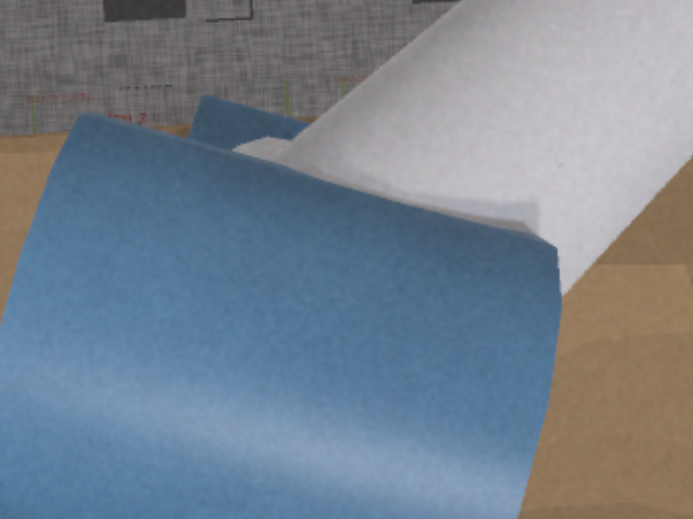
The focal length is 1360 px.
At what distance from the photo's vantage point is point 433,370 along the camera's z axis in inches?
8.05

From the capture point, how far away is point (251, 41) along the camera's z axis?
168.3 cm

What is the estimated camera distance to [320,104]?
1.686 m

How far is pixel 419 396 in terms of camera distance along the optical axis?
0.204 metres

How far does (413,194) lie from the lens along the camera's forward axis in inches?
9.16

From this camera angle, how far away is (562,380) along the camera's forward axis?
725 millimetres

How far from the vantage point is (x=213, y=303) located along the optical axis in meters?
0.202

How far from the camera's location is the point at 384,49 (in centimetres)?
170.0

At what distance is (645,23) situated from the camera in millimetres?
274
